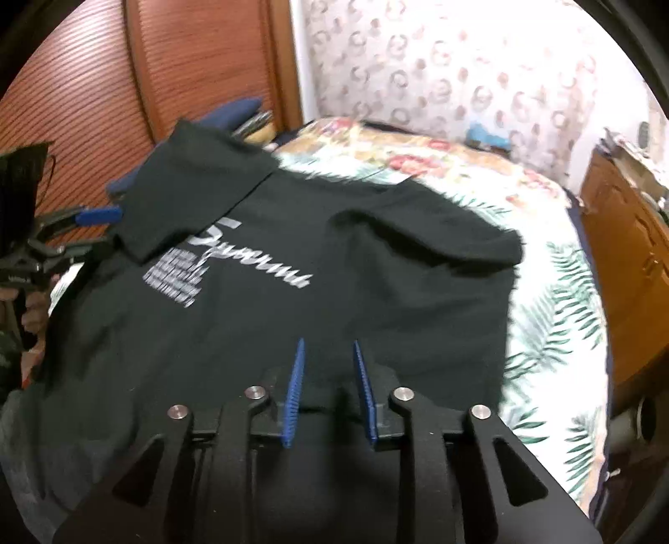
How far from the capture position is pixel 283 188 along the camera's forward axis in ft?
0.965

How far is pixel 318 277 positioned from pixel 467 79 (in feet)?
6.475

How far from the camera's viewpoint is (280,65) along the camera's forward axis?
0.980m

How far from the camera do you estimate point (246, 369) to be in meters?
0.156

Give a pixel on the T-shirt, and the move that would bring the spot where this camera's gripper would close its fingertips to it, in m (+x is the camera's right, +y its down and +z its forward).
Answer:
(292, 314), offset (-0.027, -0.010, 0.056)

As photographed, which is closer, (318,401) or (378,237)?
(318,401)

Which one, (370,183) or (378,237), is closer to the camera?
(378,237)

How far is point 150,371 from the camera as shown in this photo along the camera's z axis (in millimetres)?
155

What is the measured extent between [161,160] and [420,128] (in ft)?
6.438

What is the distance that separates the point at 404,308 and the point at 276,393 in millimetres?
123

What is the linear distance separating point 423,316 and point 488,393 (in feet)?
0.235

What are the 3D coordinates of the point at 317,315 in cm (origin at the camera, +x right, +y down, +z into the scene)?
(-0.7, 2.7, 18.3)

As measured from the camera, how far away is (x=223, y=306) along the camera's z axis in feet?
0.633

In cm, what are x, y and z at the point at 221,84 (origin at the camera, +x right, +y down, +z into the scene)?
(-45.0, -82.0, 79.4)

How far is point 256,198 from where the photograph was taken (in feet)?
0.924

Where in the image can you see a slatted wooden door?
[83, 84]

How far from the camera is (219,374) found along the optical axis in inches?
6.05

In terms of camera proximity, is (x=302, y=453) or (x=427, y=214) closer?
(x=302, y=453)

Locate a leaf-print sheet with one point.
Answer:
(552, 301)

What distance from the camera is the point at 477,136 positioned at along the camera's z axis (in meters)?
1.377
